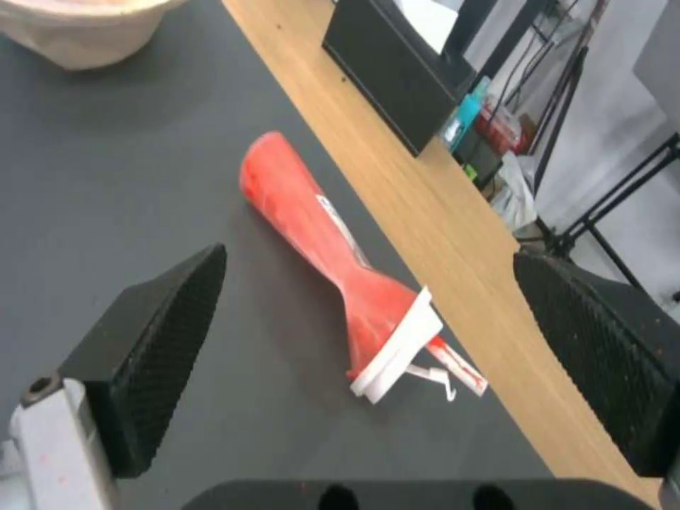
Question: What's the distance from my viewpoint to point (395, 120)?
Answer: 20.7 inches.

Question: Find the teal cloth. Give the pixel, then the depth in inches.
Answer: Can't see any teal cloth.

